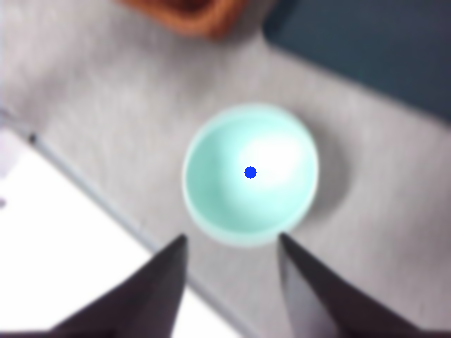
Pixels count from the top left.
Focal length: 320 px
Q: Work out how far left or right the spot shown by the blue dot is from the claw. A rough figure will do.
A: About 0.02 meters right.
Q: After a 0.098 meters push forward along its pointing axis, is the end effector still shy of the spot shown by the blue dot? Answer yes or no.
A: Yes
